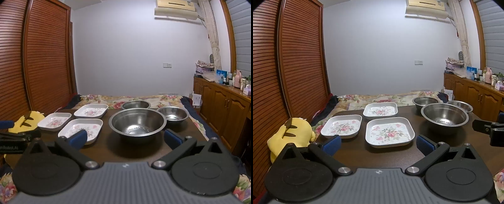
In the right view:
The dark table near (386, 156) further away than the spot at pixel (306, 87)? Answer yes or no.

no

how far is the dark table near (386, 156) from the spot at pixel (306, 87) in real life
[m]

approximately 1.03m

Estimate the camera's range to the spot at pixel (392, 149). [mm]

approximately 314mm

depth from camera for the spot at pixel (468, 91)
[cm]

approximately 144cm

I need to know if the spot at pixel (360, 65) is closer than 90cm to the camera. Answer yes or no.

no

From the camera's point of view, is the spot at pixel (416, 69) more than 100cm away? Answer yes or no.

yes

